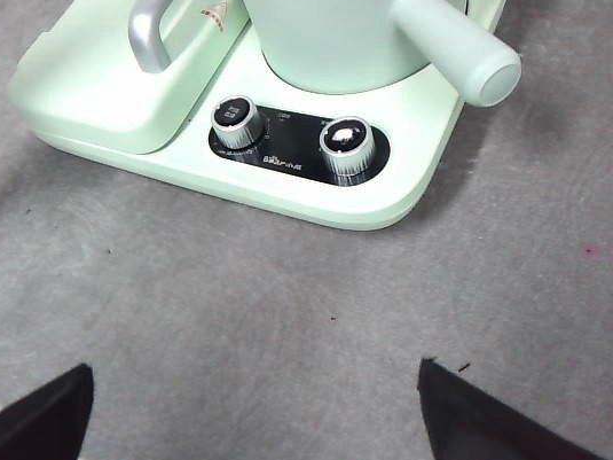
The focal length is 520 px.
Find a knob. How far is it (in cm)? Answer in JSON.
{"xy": [237, 119], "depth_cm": 35.7}
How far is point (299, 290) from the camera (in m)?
0.365
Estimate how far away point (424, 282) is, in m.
0.341
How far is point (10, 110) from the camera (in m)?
0.568
